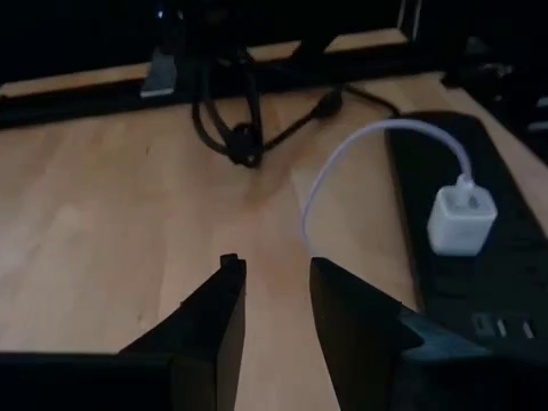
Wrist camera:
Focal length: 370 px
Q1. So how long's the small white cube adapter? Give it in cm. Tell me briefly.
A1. around 5.6 cm

